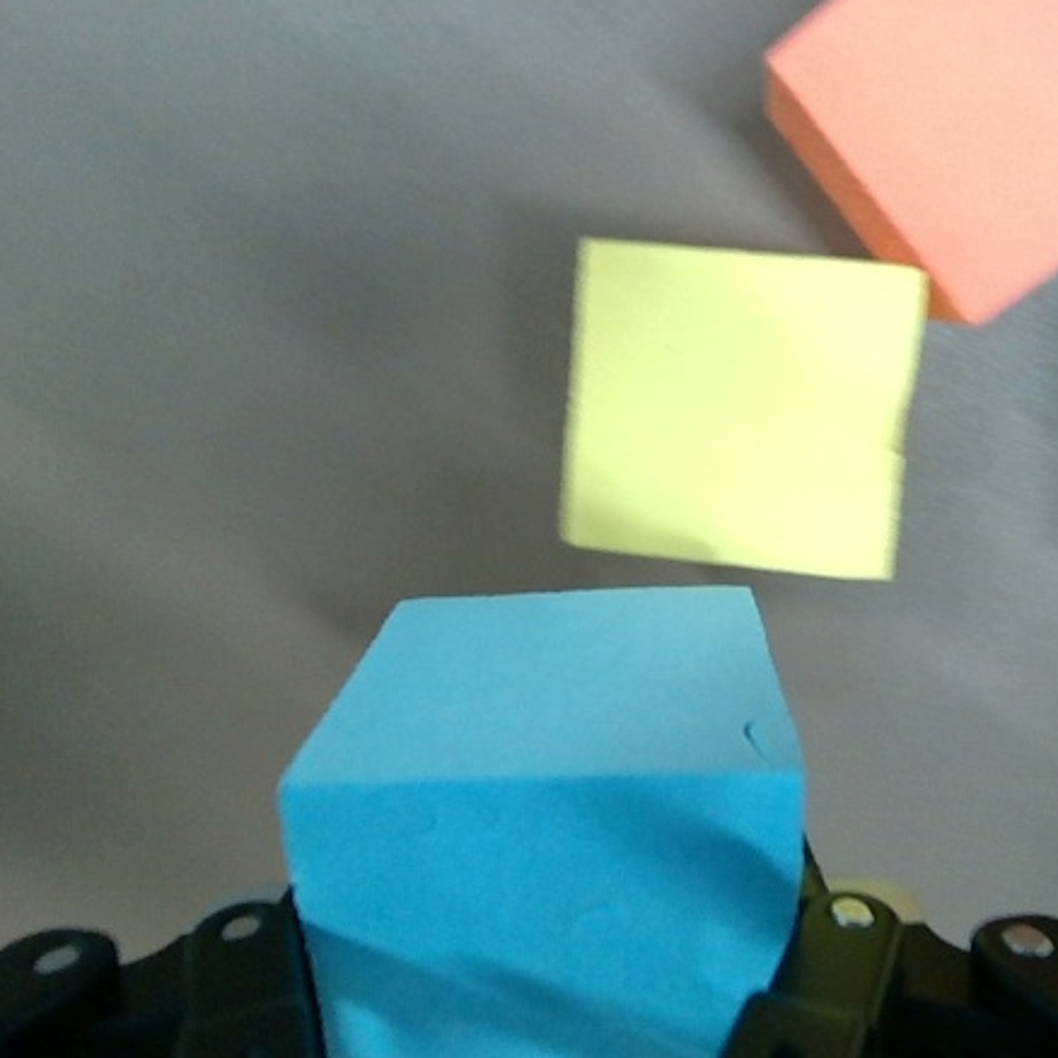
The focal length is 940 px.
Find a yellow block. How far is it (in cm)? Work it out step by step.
Location: (740, 380)
Edges: (570, 393), (904, 424)
Apparent size = √((904 - 570)² + (424 - 393)²) = 335 px
Physical size ≈ 6.2 cm
Depth = focal length × physical size / apparent size = 940 × 6.2 / 335 = 17.4 cm
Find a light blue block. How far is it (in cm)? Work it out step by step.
Location: (542, 803)
Edges: (283, 822), (800, 822)
Apparent size = 800 - 283 = 517 px
Physical size ≈ 5.8 cm
Depth = focal length × physical size / apparent size = 940 × 5.8 / 517 = 10.5 cm
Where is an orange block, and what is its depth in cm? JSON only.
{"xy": [1042, 61], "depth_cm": 15.1}
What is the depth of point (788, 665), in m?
0.243
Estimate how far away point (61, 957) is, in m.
0.103
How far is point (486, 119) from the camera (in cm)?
22.5
